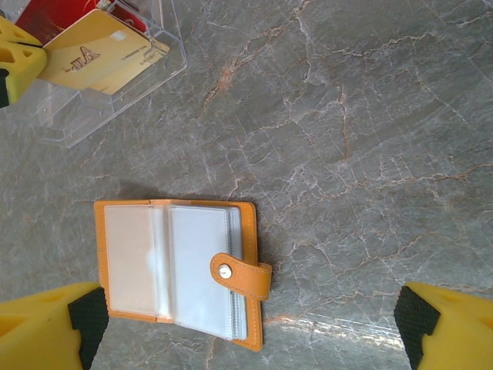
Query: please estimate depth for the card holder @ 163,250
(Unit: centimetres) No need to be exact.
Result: 24
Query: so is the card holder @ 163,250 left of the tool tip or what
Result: Yes
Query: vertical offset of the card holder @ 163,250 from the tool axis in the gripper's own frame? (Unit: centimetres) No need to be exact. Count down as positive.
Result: 8
